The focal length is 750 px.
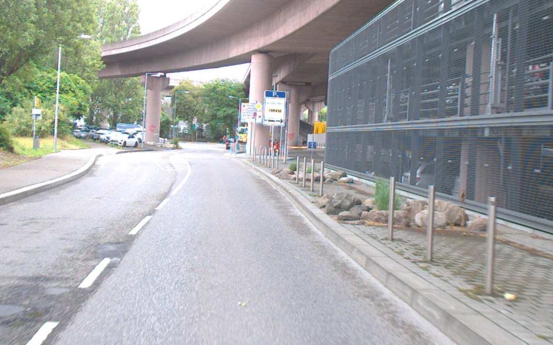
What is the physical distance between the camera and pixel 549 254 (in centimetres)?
1071

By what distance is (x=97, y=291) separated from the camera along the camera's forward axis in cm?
760

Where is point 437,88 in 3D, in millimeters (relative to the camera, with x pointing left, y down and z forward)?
(-4297, -2163, 20158)

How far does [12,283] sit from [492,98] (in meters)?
11.2

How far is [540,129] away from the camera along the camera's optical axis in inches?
536

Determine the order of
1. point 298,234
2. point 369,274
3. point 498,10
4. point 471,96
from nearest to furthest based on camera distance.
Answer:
point 369,274 < point 298,234 < point 498,10 < point 471,96

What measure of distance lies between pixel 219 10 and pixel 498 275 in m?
54.7

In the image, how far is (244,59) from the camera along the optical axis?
76480 millimetres

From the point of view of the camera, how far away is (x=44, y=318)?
6409 millimetres

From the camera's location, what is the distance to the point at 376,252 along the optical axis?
9770mm

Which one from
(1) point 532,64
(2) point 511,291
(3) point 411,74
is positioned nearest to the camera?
(2) point 511,291

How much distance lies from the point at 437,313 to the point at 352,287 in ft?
5.39

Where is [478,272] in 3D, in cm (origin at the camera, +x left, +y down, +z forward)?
(-228, 107, 864)

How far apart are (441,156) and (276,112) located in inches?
1091

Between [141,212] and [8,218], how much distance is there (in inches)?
112

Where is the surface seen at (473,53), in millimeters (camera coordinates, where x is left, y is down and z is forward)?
(-4499, -2597, 17234)

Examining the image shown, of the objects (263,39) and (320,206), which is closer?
(320,206)

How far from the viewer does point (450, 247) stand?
10.7 meters

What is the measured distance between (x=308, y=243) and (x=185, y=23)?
67.4 m

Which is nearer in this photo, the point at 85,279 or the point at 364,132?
the point at 85,279

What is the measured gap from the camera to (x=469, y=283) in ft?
25.4

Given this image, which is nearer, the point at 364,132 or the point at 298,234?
the point at 298,234

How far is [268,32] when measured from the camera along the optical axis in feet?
201
